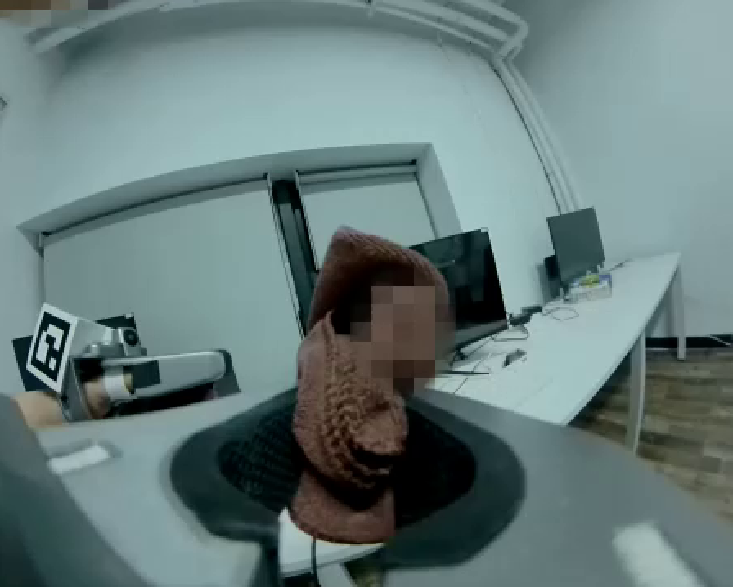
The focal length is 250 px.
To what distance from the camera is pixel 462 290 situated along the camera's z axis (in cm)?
79.8

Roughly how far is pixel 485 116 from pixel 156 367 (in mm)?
2037

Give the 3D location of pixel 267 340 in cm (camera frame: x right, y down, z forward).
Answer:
(-42.4, 21.2, 102.1)

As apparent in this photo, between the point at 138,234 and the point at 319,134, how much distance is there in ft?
3.16

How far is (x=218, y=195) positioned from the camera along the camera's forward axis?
96.7cm

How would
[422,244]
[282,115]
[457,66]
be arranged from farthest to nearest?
[457,66] > [282,115] > [422,244]

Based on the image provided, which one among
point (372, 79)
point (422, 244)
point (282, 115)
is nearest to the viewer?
point (422, 244)

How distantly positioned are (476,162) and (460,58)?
1106 mm

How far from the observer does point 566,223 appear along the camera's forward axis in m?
1.16

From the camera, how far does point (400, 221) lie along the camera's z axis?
131.1 centimetres

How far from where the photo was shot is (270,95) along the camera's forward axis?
90.4cm

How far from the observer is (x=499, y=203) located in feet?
4.31

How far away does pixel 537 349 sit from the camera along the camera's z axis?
792 mm

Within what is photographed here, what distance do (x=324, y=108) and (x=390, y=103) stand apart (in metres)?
0.39

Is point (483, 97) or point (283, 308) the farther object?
point (483, 97)

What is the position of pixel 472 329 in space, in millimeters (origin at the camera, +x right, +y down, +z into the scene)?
(356, 126, 812)

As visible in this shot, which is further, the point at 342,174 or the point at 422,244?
the point at 342,174

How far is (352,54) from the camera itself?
1072 mm

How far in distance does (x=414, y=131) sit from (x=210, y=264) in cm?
122.5

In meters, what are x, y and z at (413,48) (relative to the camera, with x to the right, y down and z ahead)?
(0.365, -1.719, 1.240)

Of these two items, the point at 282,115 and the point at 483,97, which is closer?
the point at 282,115

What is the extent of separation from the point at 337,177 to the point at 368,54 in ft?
2.89

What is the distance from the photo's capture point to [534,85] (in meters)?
1.49
